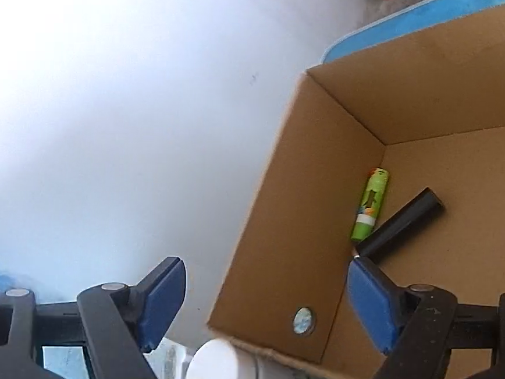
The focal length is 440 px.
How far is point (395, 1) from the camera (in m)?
1.380
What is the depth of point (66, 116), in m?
0.834
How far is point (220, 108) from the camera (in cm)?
107.5
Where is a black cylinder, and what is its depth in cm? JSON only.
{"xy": [402, 221], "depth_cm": 34.2}
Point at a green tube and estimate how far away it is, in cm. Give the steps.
Position in the image: (370, 202)
Endpoints: (360, 242), (382, 168)
Apparent size = sqrt((382 - 360)^2 + (242 - 168)^2) = 77 px
True size ≈ 7.1 cm
Depth = focal length * true size / apparent size = 440 * 7.1 / 77 = 40.6 cm
